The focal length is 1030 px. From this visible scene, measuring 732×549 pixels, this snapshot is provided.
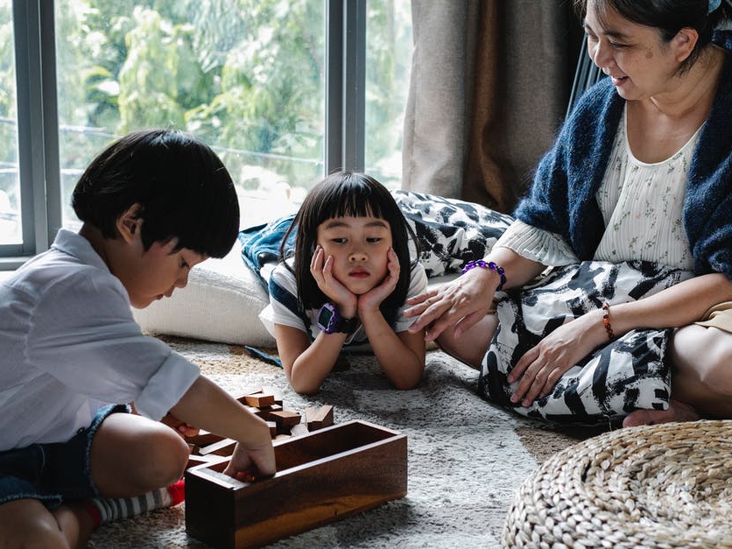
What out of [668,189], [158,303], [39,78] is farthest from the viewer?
[39,78]

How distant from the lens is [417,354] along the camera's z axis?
2.04 m

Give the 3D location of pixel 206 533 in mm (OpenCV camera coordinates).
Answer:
(-211, 342, 1356)

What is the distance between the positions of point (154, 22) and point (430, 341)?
1652 mm

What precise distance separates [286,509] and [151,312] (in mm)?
1149

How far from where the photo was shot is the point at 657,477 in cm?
132

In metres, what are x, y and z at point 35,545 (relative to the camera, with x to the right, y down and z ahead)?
(-0.38, 0.31, 1.20)

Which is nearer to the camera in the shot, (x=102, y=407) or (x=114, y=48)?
(x=102, y=407)

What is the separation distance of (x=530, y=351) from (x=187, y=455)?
709 millimetres

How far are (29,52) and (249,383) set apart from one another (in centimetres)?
158

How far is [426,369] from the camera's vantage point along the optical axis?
219 centimetres

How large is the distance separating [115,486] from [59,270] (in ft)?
1.07

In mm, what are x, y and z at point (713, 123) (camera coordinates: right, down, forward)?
(605, -263, 1779)

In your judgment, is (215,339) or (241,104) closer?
(215,339)

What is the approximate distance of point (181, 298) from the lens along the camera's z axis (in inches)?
93.9

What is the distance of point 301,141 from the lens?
3478mm

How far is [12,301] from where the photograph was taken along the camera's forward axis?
127 cm

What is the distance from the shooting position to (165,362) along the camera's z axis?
4.04ft

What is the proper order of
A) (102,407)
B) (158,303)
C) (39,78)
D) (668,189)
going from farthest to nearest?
(39,78) > (158,303) > (668,189) > (102,407)

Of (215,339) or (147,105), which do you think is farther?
(147,105)

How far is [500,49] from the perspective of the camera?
324 centimetres

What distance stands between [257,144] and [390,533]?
2224 mm

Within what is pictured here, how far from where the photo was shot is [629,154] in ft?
6.33
